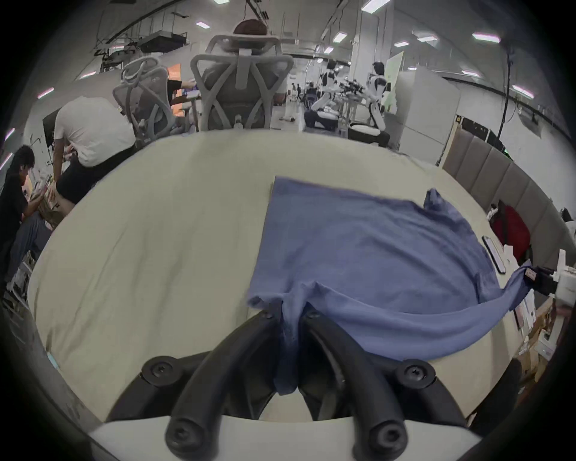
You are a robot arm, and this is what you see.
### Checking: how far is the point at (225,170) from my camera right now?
459 mm

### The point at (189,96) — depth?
776 mm

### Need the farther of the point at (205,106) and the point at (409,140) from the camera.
the point at (409,140)

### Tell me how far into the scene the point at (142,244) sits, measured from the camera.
249 mm

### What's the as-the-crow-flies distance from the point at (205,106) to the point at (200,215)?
854 mm

